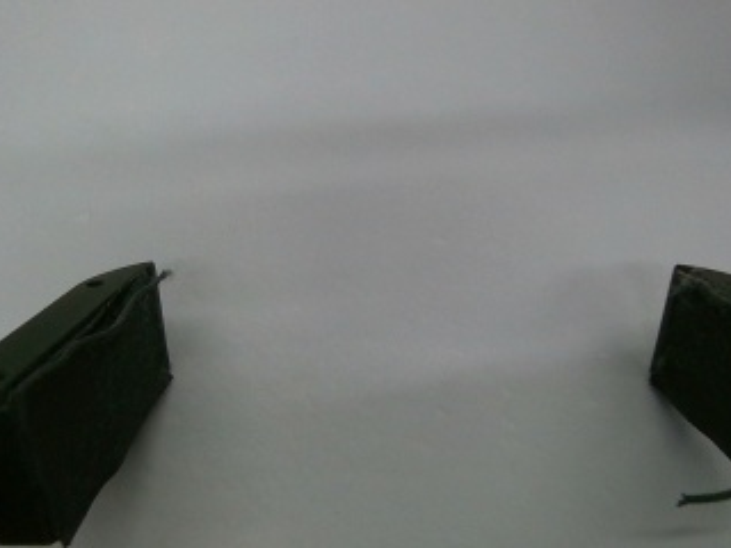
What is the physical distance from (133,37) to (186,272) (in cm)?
7.4

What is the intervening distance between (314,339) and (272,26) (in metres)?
0.091

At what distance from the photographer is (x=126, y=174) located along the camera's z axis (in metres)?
0.114

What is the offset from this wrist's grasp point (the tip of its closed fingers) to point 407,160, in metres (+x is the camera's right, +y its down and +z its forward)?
(0.002, -0.034, 0.003)

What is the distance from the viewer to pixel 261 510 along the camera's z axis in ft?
0.276

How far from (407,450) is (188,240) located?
0.064 m

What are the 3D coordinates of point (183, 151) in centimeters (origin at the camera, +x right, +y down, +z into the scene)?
(-4.3, -2.9, 11.7)

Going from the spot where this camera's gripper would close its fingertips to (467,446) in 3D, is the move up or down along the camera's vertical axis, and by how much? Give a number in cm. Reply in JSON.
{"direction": "down", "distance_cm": 1.9}

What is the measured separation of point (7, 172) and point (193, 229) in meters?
0.048

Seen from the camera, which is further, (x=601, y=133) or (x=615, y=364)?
(x=601, y=133)

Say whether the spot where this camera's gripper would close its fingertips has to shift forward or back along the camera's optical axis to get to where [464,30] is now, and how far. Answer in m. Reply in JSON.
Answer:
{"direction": "forward", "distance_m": 0.022}

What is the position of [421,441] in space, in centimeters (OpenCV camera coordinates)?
(0.9, 2.7, 7.8)

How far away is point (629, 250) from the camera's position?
10.6 cm

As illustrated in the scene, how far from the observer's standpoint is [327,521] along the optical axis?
3.31 inches

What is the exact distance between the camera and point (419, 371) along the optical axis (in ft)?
0.309

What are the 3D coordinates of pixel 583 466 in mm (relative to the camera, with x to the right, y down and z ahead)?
(38, 34, 87)

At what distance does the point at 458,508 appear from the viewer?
0.268 feet

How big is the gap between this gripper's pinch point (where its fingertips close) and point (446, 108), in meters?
0.051

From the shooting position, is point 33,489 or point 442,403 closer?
point 33,489

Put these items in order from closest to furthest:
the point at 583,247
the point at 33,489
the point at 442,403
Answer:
the point at 33,489, the point at 442,403, the point at 583,247

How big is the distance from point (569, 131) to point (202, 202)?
88 millimetres

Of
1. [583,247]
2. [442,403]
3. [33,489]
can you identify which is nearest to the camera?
[33,489]

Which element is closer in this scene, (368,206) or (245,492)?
(245,492)

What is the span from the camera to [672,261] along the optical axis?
0.107 metres

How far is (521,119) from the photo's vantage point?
122 mm

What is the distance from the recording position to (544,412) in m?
0.081

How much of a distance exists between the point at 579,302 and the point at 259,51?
0.102 metres
